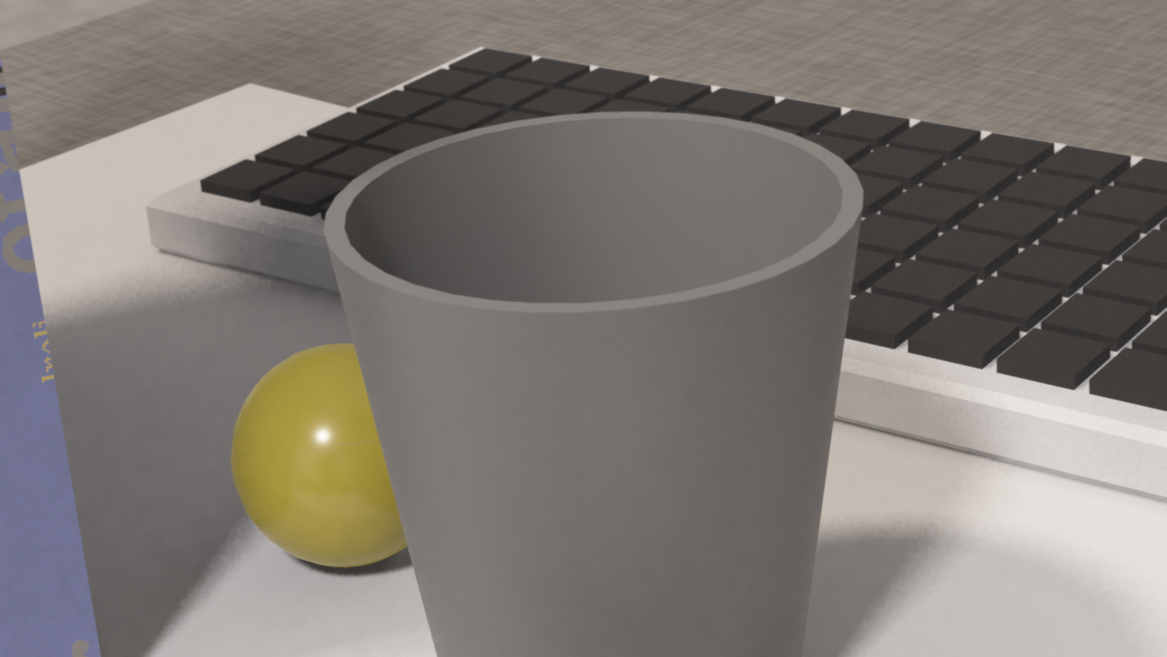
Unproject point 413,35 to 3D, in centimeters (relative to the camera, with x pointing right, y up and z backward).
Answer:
(-5.1, 8.8, -72.6)

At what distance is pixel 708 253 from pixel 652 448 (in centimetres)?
6.5

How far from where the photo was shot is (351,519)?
0.413 m

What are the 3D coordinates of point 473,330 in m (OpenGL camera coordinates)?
(-0.015, 0.000, -0.323)

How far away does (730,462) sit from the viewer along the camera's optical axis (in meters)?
0.336

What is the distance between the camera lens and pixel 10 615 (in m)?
0.385

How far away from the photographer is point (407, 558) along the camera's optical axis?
43.5 cm

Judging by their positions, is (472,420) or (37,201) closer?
(472,420)

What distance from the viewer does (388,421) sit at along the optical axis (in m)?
0.348

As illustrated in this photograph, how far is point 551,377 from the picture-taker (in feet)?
1.062

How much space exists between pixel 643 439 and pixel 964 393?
5.51 inches

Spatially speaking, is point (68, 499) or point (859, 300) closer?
point (68, 499)

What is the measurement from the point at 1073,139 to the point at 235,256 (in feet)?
0.702

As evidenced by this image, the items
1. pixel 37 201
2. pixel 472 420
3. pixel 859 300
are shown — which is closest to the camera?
pixel 472 420

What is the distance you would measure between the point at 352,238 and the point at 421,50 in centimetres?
36.2

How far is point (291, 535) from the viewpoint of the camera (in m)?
0.417

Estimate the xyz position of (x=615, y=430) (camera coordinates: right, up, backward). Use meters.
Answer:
(0.004, -0.014, -0.328)

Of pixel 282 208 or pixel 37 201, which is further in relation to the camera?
pixel 37 201

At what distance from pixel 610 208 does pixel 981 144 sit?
7.64 inches

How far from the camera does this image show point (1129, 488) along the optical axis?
439 millimetres

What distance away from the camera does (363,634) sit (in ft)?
1.351

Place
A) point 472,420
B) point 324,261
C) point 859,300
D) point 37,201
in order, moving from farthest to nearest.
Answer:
point 37,201 > point 324,261 > point 859,300 > point 472,420

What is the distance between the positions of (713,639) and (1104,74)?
1.138ft
